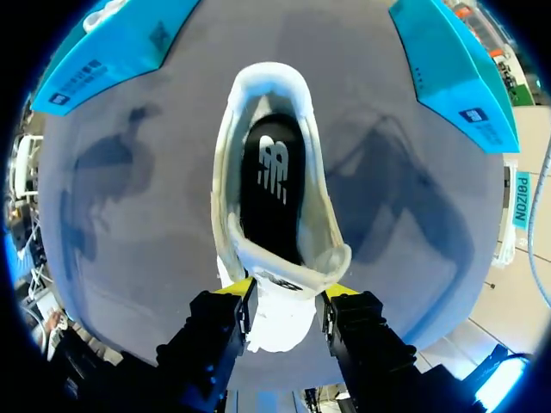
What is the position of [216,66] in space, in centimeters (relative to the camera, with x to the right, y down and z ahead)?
(-9.2, -18.8, 16.5)

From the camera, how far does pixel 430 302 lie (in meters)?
0.286

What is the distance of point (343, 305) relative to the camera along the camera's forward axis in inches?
3.07

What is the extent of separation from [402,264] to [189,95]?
397 millimetres

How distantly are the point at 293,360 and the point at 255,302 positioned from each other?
266mm

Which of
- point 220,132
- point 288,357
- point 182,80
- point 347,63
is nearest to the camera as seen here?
point 220,132

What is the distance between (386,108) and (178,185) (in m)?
0.297

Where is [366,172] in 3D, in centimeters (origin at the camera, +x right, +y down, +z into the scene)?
(10.1, -5.0, 21.3)

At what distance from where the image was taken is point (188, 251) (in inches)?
7.89

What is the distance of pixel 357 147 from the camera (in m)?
0.207

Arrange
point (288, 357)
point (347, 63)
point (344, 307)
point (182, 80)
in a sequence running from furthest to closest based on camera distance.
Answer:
1. point (288, 357)
2. point (347, 63)
3. point (182, 80)
4. point (344, 307)

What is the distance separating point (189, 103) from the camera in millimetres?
171

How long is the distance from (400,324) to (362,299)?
350 millimetres

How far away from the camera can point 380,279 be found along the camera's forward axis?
245 millimetres

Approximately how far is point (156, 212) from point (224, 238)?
155 millimetres

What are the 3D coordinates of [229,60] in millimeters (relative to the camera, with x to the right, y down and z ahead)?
(-76, -197, 166)

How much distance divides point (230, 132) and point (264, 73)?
47 millimetres

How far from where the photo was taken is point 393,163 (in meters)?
0.217

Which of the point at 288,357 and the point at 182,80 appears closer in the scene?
the point at 182,80

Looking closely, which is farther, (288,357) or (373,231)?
(288,357)

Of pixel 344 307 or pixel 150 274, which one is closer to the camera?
pixel 344 307

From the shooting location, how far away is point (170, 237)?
0.637ft

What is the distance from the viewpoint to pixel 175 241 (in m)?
0.196
